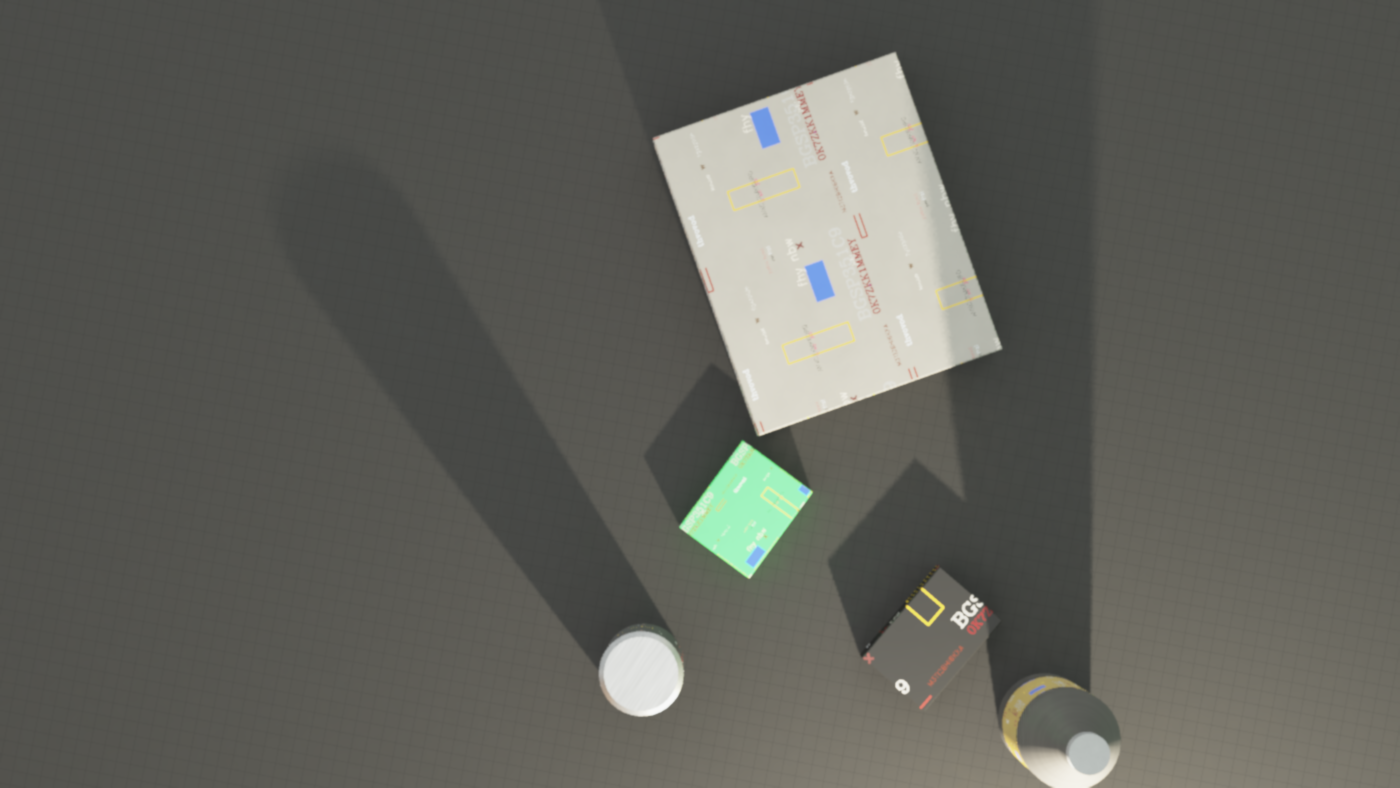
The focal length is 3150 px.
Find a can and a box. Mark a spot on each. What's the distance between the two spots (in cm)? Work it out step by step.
Can: pixel (642, 670), depth ≈ 245.6 cm
Box: pixel (826, 243), depth ≈ 252.2 cm
Offset across the image ≈ 36.7 cm
Depth offset = 252.2 - 245.6 = 6.6 cm
Straight-line distance = √(offset across the image² + depth offset²) = √(36.7² + 6.6²) = 37.3 cm
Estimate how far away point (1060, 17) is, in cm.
258.8
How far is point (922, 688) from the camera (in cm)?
254.0
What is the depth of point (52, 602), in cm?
257.9
